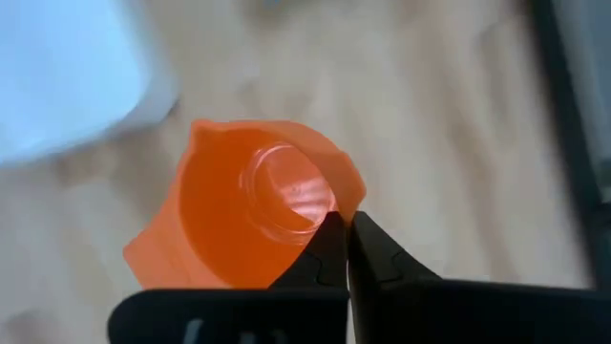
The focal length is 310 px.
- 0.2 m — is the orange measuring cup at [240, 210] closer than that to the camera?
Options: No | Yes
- Yes
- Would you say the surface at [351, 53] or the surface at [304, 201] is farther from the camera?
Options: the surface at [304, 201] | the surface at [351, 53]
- the surface at [351, 53]
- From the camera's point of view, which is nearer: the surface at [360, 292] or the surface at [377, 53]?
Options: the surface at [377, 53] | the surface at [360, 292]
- the surface at [360, 292]
